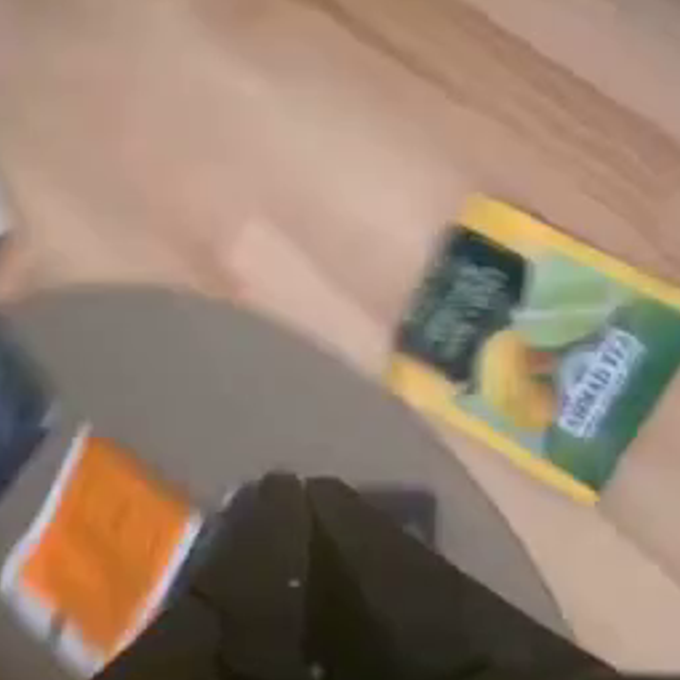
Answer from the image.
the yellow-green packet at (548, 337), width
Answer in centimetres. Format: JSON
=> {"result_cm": 7.5}
